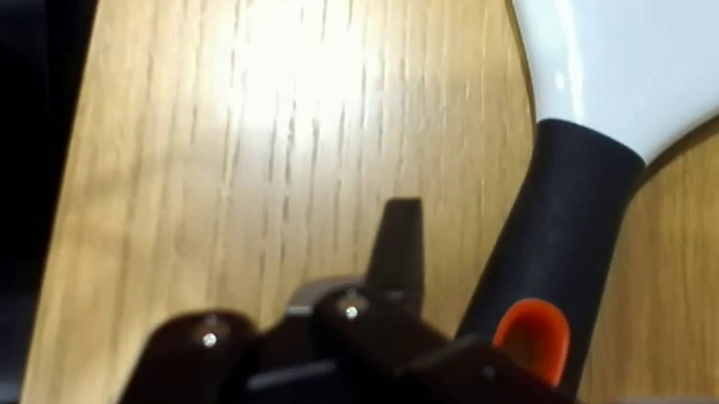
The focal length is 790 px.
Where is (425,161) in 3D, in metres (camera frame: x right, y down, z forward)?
(0.021, -0.013, 0.256)

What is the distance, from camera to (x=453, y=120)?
259 mm

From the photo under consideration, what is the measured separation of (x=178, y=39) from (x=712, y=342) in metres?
0.199

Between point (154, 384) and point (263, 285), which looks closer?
point (154, 384)

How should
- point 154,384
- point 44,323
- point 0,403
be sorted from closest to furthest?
1. point 154,384
2. point 44,323
3. point 0,403

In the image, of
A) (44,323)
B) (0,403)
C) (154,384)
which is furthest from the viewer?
(0,403)

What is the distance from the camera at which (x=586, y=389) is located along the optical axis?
0.247m

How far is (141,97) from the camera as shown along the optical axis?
0.256 metres

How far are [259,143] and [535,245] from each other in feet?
0.303

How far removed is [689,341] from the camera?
0.250 meters

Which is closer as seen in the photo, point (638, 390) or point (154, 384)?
point (154, 384)

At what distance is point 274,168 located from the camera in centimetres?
25.4

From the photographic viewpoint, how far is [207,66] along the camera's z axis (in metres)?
0.258

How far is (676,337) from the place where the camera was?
0.250 m

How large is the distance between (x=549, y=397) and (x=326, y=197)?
0.563 feet

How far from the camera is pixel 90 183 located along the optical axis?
0.251 meters

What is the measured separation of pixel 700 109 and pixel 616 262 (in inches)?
2.29

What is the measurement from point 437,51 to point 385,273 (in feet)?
0.487

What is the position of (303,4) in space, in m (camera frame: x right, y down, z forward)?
(-0.018, -0.065, 0.262)

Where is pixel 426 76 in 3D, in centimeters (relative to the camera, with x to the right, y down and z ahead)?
(2.2, -4.2, 26.0)

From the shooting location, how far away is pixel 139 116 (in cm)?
25.5

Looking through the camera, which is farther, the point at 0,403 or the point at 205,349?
the point at 0,403

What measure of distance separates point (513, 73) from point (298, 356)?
0.170 meters
